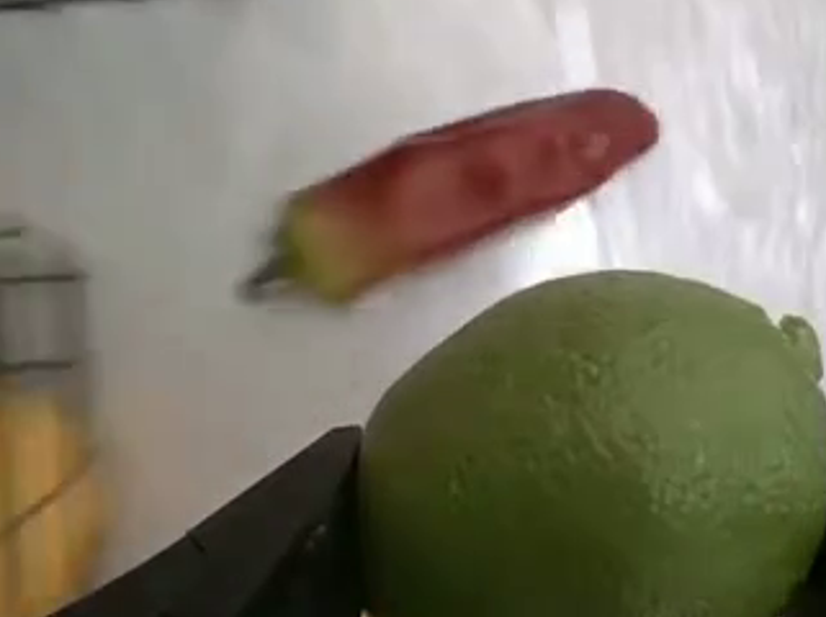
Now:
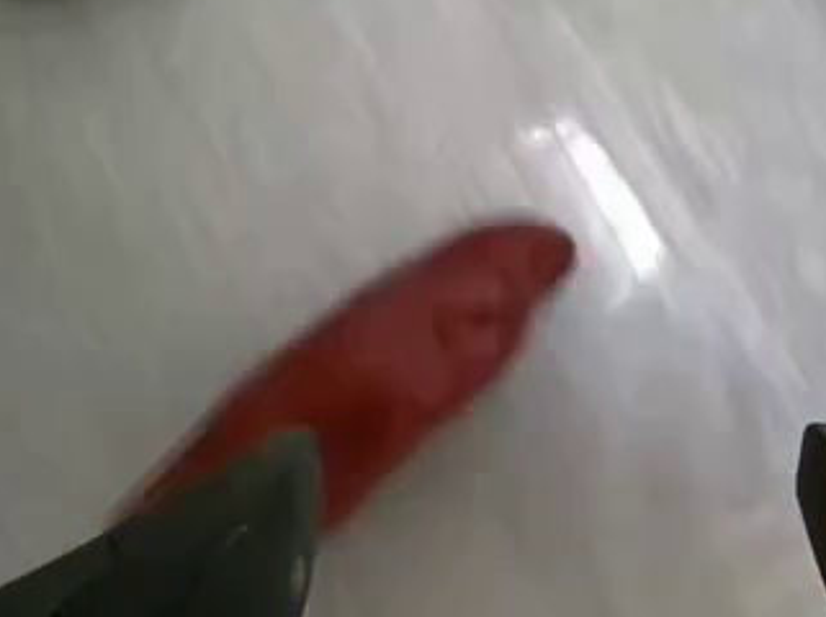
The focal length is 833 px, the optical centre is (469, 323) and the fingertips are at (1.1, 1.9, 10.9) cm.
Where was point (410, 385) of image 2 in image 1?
[523, 181]
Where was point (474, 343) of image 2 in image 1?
[576, 170]
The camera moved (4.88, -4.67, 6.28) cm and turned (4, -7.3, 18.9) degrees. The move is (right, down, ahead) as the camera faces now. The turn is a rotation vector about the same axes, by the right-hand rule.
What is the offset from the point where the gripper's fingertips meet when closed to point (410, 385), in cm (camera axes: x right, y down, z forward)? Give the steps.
In image 1: (523, 181)
Lens distortion: small
Without the rotation = (523, 181) rotated by (-4, 7.3, -18.9) degrees = (588, 211)
Disparity in x = 588 - 410 = 178 px
Pixels from centre = 588 - 469 = 119 px
Depth = (focal length * move right - pixels from centre * move ahead) / disparity = (833 * 4.88 - 119 * 6.28) / 178 = (4065.04 - 747.32) / 178 = 3317.72 / 178 = 18.6 cm
Right of the camera = (x - centre x) * depth / focal length = (410 - 469) * 18.6 / 833 = -1.3 cm
Down from the camera = (y - centre y) * depth / focal length = (385 - 323) * 18.6 / 833 = 1.4 cm
From the fingertips = (right, down, depth) - fingertips = (-1.3, 1.4, 18.6) - (1.1, 1.9, 10.9) = (-2.4, -0.5, 7.7) cm
Between the fingers? no
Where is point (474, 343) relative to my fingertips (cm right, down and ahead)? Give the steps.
In image 1: (576, 170)
Lens distortion: small
Without the rotation = (576, 170) rotated by (-4, 7.3, -18.9) degrees = (635, 182)
Disparity in x = 635 - 474 = 161 px
Pixels from centre = 635 - 469 = 166 px
Depth = (focal length * move right - pixels from centre * move ahead) / disparity = (833 * 4.88 - 166 * 6.28) / 161 = (4065.04 - 1042.48) / 161 = 3022.56 / 161 = 18.8 cm
Right of the camera = (x - centre x) * depth / focal length = (474 - 469) * 18.8 / 833 = 0.1 cm
Down from the camera = (y - centre y) * depth / focal length = (343 - 323) * 18.8 / 833 = 0.5 cm
From the fingertips = (right, down, depth) - fingertips = (0.1, 0.5, 18.8) - (1.1, 1.9, 10.9) = (-1.0, -1.4, 7.9) cm
Between the fingers? no
